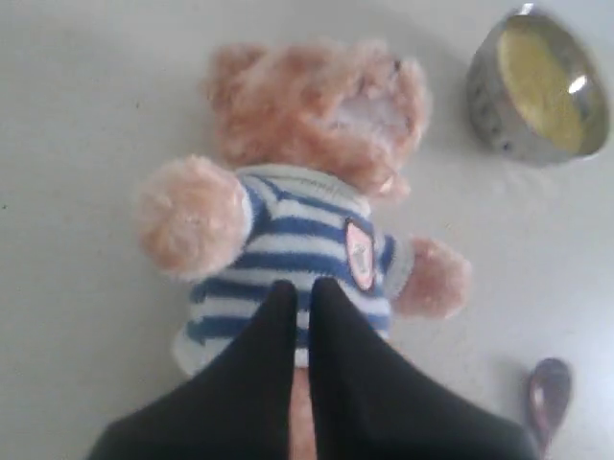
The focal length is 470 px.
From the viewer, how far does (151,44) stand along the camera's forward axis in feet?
1.08

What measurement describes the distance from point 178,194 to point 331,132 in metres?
0.10

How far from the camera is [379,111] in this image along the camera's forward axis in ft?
0.86

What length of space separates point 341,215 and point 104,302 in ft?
0.46

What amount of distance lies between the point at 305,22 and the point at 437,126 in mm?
148

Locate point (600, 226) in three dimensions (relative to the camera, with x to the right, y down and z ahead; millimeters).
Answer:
(299, 18, 484)

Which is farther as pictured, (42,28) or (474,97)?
(474,97)

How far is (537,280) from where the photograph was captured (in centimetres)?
42.2

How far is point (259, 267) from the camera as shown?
21.3 cm

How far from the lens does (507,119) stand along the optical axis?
1.248 feet

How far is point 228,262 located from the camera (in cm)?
20.1

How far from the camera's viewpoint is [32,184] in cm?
26.8

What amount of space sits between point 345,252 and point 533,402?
0.801ft

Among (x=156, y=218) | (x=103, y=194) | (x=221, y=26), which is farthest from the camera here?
(x=221, y=26)

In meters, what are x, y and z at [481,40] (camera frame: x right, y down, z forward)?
(0.181, -0.173, 0.492)

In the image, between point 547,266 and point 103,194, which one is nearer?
point 103,194

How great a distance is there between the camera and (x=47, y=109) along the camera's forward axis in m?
0.29

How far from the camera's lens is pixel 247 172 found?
243 millimetres

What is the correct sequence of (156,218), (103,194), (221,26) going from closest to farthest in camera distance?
(156,218) → (103,194) → (221,26)

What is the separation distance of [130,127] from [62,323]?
0.12 m

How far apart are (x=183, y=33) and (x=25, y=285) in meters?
0.20

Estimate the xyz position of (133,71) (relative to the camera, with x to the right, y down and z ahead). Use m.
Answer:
(-0.115, -0.092, 0.318)
